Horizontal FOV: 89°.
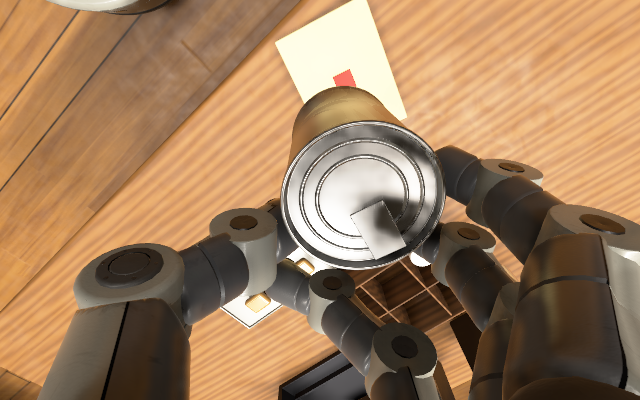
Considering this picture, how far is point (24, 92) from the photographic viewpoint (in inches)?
47.46

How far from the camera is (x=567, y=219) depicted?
0.279 ft

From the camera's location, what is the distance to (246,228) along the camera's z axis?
0.12 meters

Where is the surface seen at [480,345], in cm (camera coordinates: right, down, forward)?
(4.7, 4.3, 9.7)

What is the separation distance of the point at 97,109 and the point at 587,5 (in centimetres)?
143.8

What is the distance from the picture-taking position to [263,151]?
0.48m

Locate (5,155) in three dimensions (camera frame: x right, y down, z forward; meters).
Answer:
(-1.254, -0.177, 1.312)

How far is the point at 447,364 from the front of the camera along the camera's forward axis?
69.9 centimetres

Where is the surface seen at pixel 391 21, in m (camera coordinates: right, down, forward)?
(0.088, -0.219, 0.404)

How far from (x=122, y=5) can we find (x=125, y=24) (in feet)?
0.93

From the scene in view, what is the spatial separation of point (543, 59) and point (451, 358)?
0.58 meters

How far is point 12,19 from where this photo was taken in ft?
3.61

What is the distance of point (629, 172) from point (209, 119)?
2.076 ft

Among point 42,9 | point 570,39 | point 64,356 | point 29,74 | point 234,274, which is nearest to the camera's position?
point 64,356

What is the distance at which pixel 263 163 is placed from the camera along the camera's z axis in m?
0.48

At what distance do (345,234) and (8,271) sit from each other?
2102 millimetres

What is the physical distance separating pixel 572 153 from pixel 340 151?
525mm

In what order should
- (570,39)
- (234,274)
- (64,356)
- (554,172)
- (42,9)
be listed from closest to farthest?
(64,356) < (234,274) < (570,39) < (554,172) < (42,9)

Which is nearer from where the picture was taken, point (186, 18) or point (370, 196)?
point (370, 196)

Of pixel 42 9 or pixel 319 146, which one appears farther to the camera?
pixel 42 9

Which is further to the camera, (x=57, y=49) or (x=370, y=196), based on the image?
(x=57, y=49)

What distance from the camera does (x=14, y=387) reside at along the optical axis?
1956 mm

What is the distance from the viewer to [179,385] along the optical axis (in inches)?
2.96
